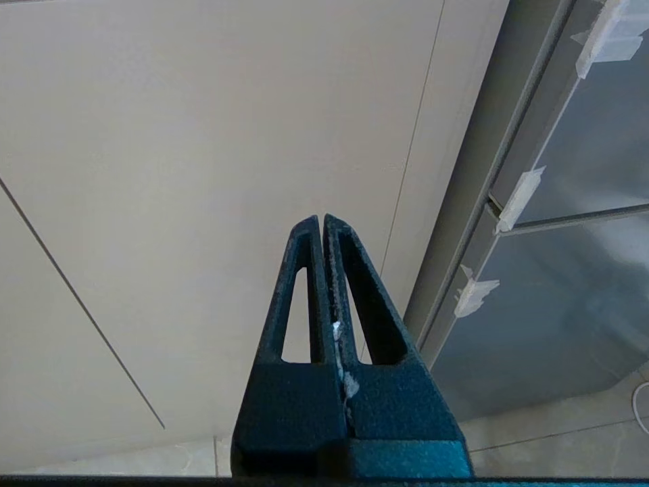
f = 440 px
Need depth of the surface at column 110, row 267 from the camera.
The camera is 54.7 centimeters from the surface at column 110, row 267.
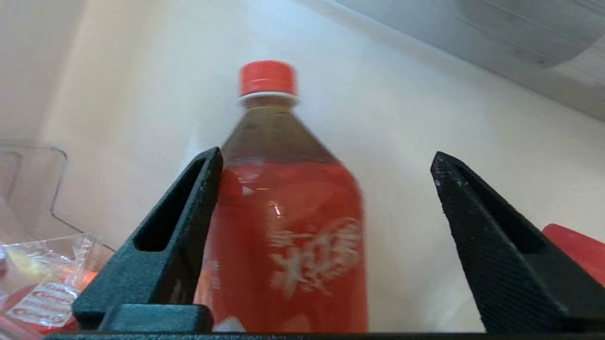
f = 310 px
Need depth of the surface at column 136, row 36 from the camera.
The camera is 20.4 centimeters from the surface at column 136, row 36.
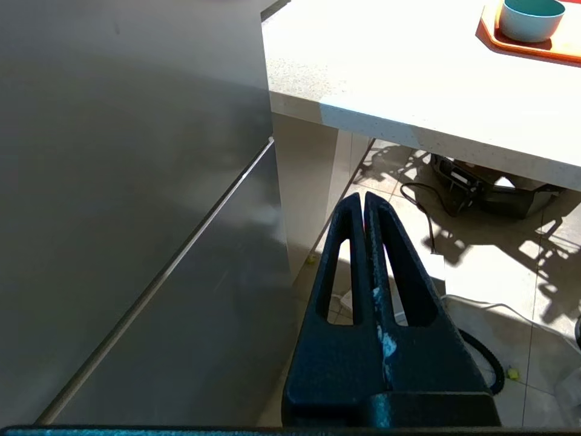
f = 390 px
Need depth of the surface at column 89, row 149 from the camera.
The camera is 32.6 centimeters from the surface at column 89, row 149.
